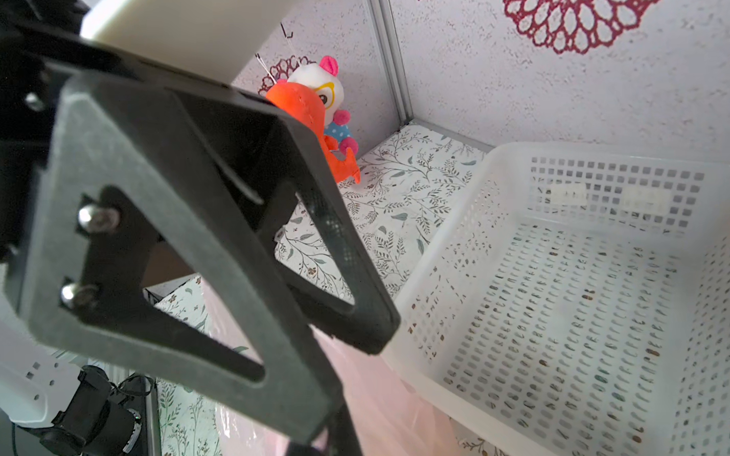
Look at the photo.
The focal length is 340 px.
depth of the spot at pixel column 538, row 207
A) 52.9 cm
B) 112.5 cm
A
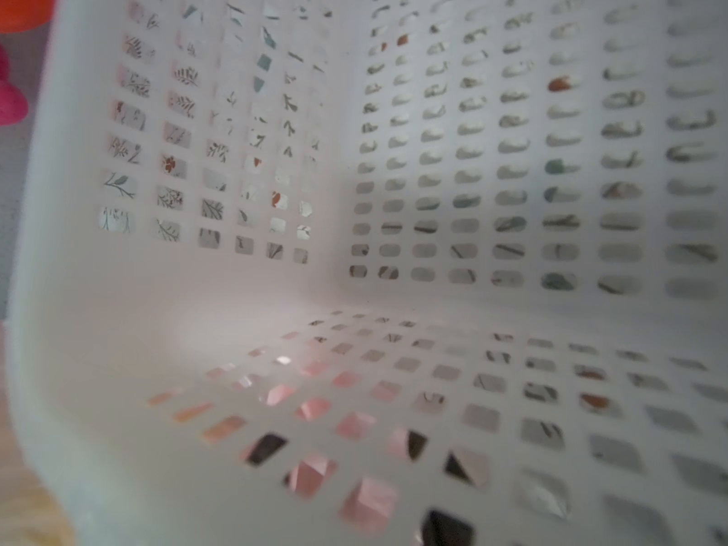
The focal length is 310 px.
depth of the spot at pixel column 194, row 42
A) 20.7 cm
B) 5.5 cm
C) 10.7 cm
C
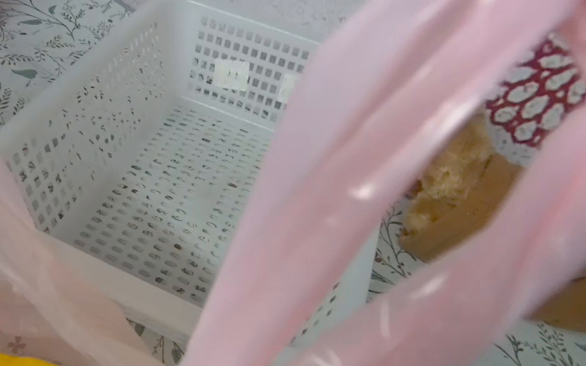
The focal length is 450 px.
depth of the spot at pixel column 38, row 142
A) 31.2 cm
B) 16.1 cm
A
